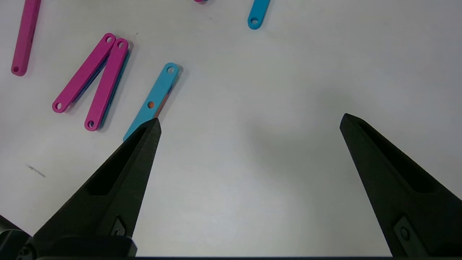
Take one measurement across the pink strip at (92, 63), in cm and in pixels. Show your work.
Real size ~ 12.9 cm
Edges: (56, 112), (114, 35)
Size in the image = sqrt((114 - 56)**2 + (112 - 35)**2) = 96 px
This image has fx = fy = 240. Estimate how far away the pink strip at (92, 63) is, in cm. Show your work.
Distance from the camera = focal length * real size / size in the image = 240 * 12.9 / 96 = 32.2 cm
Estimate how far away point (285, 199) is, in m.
0.264
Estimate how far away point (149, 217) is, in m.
0.283
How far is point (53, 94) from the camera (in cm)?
33.0
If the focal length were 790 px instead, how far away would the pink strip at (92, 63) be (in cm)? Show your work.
Distance from the camera = focal length * real size / size in the image = 790 * 12.9 / 96 = 106.2 cm
